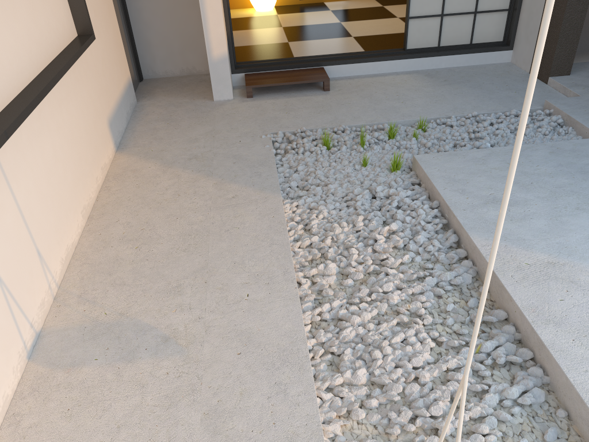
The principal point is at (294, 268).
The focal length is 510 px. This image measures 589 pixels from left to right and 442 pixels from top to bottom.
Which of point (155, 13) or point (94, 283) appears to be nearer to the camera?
point (94, 283)

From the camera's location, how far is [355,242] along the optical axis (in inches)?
99.7

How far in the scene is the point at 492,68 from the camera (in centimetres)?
455

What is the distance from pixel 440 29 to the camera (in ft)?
14.8

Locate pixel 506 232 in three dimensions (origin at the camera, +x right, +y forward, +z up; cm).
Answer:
(99, 238, 17)

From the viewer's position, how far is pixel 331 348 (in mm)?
1958

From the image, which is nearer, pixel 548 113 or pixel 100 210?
pixel 100 210

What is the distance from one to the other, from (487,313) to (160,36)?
399 centimetres

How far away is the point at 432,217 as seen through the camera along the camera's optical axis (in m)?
2.67

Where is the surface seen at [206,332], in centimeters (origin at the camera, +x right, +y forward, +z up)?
(-35, 204, -25)

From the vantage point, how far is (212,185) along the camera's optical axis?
3.04 metres

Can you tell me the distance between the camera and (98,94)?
3250 millimetres

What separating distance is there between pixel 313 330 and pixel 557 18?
3.44 meters

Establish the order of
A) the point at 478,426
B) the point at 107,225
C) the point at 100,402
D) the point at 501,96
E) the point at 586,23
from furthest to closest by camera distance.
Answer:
the point at 586,23, the point at 501,96, the point at 107,225, the point at 100,402, the point at 478,426

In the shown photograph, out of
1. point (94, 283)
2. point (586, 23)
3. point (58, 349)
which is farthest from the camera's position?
point (586, 23)

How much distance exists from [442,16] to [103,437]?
4379mm

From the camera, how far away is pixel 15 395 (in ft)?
6.00

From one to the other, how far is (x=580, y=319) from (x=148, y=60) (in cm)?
433

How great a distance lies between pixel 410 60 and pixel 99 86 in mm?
2729

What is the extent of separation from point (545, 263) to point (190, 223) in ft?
5.68

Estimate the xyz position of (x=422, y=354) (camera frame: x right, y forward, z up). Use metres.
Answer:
(0.48, 1.91, -0.32)

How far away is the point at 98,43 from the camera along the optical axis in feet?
11.0

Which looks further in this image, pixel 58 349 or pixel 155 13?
pixel 155 13
